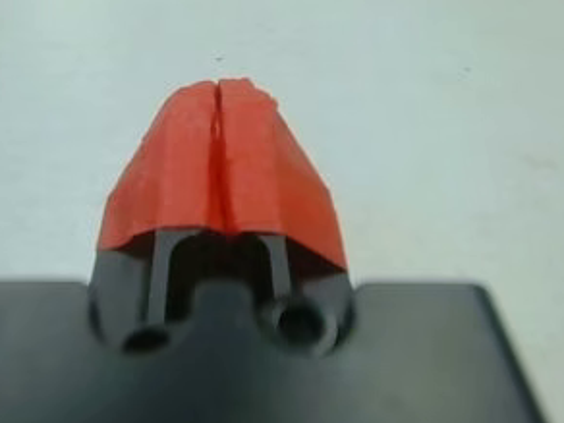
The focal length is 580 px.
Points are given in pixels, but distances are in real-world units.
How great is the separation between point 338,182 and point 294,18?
0.476 feet

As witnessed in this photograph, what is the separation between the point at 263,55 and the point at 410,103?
77 mm

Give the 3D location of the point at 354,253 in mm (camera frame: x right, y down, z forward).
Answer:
(22, 13, 183)

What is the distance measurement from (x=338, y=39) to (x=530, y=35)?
0.319ft

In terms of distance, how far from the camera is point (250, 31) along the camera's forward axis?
0.301 m

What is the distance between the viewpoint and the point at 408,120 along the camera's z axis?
0.239m

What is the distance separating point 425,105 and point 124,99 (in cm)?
13.1

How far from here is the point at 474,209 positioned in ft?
0.659

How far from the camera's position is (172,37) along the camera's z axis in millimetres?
295

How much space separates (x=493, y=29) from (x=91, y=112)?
210 mm

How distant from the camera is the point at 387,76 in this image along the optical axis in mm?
267

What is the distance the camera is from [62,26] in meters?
0.304

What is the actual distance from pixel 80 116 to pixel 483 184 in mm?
160

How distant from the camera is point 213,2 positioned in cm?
33.2

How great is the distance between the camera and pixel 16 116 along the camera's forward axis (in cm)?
23.4

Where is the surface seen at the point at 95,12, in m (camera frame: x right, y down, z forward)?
(-0.109, -0.117, 0.320)

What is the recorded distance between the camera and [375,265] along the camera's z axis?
18.0cm

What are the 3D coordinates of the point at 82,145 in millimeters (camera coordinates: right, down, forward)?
(-79, -26, 220)
